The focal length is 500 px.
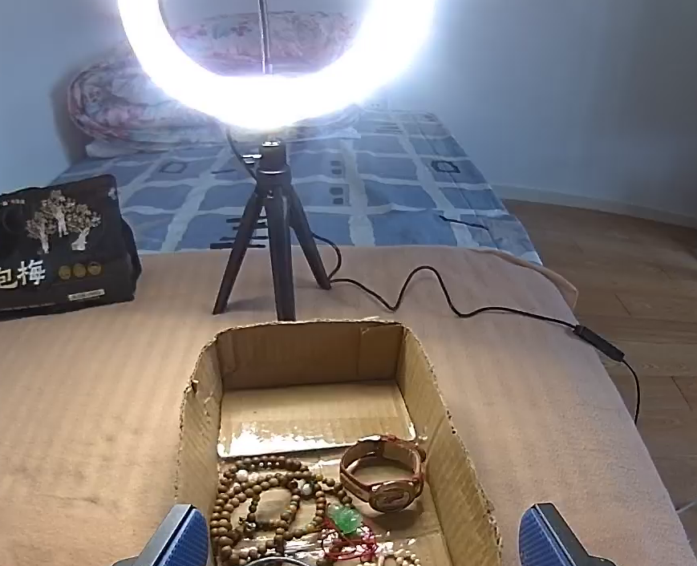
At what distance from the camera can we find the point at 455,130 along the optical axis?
1652 mm

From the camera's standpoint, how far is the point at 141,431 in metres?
0.38

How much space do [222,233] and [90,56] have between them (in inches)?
36.62

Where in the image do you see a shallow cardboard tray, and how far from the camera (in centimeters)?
(458,455), 29.8 centimeters

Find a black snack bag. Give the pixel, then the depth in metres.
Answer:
(45, 247), 0.507 metres

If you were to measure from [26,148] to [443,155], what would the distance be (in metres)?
0.98

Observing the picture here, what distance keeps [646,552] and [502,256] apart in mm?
452

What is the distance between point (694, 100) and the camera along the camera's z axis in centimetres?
149.4

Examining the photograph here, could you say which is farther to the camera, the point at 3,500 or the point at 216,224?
the point at 216,224

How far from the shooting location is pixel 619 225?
1.67m

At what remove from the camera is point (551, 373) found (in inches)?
18.02

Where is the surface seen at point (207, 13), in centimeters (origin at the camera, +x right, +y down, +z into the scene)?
(-43.3, -86.1, 133.5)

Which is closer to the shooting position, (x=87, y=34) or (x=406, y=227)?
(x=406, y=227)

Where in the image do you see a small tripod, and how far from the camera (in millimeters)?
(273,187), 445 millimeters

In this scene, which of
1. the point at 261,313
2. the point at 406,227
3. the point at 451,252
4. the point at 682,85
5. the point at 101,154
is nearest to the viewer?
the point at 261,313

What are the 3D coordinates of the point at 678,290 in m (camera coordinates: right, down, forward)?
(1.016, -0.023, 1.290)

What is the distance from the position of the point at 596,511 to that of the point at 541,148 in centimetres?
160.1

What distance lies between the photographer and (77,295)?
0.53m

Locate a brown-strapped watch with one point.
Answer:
[386, 475]

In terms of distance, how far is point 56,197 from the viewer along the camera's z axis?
486mm

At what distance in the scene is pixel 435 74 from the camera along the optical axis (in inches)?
61.13
